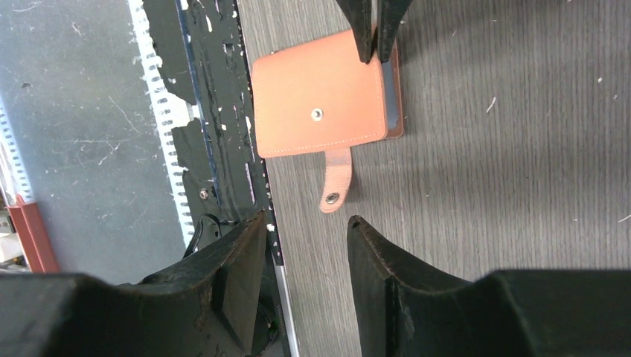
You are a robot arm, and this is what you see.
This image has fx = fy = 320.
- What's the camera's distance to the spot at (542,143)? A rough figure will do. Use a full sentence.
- The camera is separated from the spot at (542,143) by 0.19 m.
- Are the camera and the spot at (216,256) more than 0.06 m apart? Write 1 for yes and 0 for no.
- 1
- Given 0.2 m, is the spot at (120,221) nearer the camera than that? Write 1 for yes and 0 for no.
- 0
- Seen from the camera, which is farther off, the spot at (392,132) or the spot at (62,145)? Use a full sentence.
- Depth comparison of the spot at (392,132) and the spot at (62,145): the farther is the spot at (62,145).
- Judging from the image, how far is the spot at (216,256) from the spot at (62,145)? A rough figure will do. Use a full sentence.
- distance from the spot at (216,256) to the spot at (62,145) is roughly 0.46 m
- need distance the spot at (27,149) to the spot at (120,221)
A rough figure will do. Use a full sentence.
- The direct distance between the spot at (27,149) and the spot at (120,221) works out to 0.22 m.
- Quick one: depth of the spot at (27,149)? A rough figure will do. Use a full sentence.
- The camera depth at the spot at (27,149) is 0.48 m.
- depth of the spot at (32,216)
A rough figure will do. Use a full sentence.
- In this image, the depth of the spot at (32,216) is roughly 0.50 m.
